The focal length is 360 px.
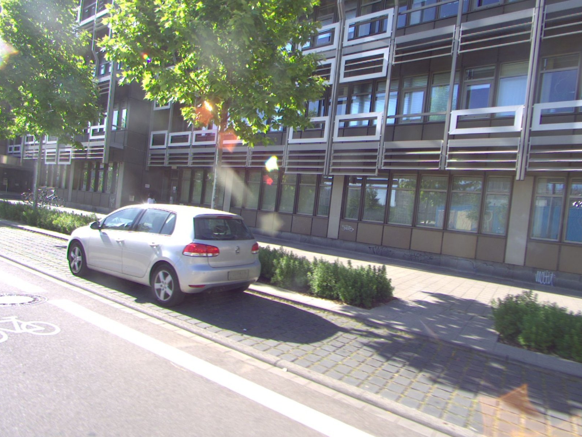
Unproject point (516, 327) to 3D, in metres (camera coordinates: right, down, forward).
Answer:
(3.43, 1.58, 5.21)

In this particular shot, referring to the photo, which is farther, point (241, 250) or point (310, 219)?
point (310, 219)

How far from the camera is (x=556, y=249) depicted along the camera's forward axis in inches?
443

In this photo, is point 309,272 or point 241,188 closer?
point 309,272

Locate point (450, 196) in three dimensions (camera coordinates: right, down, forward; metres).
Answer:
(6.15, -0.84, 13.55)

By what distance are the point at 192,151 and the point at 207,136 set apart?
1635 millimetres

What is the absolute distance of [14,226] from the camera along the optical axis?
14.4 metres

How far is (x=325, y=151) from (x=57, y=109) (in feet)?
34.7

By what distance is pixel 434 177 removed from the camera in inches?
562

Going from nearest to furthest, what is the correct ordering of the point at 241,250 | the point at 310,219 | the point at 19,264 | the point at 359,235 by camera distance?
the point at 241,250 < the point at 19,264 < the point at 359,235 < the point at 310,219

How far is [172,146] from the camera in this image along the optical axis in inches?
916

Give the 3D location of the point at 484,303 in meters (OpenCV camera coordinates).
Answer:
(4.39, 1.85, 7.85)

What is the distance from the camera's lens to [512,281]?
1172 centimetres

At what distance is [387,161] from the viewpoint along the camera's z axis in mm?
14108

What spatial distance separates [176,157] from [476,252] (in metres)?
18.1

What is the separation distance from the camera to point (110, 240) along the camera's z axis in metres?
6.33

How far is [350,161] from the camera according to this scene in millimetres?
15203

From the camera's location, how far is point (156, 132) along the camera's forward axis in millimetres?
25418

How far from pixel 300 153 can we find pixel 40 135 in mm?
10887

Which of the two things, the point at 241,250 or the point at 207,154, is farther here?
the point at 207,154

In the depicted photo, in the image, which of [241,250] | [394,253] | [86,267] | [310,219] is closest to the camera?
[241,250]

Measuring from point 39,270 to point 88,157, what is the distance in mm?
19950

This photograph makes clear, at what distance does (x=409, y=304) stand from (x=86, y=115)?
14.1 metres
